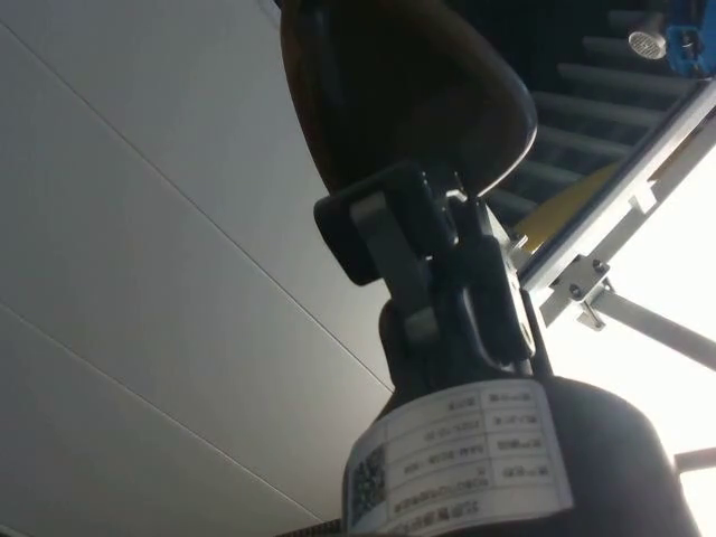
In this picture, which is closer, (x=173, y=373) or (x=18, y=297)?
(x=18, y=297)

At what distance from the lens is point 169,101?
54.91 inches

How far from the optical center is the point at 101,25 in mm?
1287

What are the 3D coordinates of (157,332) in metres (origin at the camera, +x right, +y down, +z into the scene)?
(-0.471, 0.121, 1.585)

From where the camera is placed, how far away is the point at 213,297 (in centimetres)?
160.8

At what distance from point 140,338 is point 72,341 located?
14.3cm

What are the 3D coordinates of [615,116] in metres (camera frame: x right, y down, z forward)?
(0.917, -0.587, 2.458)

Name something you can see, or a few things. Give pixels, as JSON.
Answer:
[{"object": "dark cup", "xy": [404, 101]}]

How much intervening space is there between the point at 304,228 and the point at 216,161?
0.272 m

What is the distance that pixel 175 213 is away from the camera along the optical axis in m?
1.492

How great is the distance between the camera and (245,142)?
1494mm

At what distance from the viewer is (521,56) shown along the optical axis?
2.884m

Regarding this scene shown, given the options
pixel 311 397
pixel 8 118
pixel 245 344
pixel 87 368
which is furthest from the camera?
pixel 311 397

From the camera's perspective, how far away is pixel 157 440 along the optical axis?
1.699m

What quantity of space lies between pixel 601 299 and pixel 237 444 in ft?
3.526

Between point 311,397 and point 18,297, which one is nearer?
point 18,297

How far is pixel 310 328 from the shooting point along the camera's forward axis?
175.6cm

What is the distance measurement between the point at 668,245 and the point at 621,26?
3.617 feet
